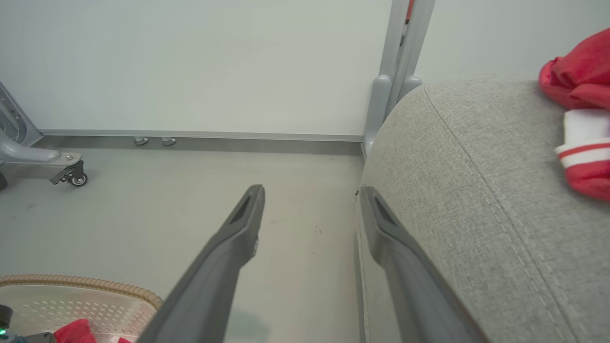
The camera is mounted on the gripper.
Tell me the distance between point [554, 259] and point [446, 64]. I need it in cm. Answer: 49.6 cm
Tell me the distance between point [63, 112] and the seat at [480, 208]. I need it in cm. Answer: 88.4 cm
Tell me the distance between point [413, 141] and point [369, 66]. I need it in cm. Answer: 34.2 cm
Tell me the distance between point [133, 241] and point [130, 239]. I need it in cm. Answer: 1.0 cm
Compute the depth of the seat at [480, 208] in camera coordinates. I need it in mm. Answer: 140 mm
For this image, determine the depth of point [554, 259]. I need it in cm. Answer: 10.4 cm
